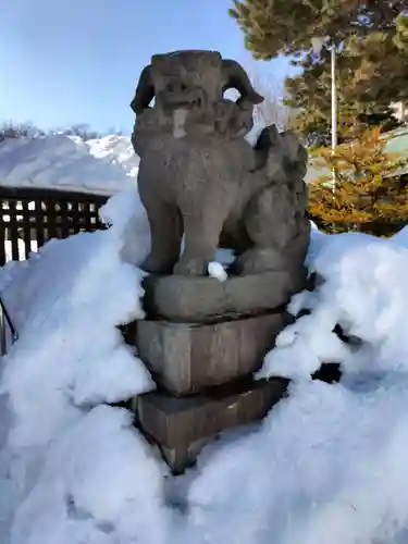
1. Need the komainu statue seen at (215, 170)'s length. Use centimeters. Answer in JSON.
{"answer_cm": 99}
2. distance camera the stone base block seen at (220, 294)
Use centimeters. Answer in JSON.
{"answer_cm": 278}
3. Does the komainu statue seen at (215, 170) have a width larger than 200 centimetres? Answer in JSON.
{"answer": false}
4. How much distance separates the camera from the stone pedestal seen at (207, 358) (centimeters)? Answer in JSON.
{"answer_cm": 274}
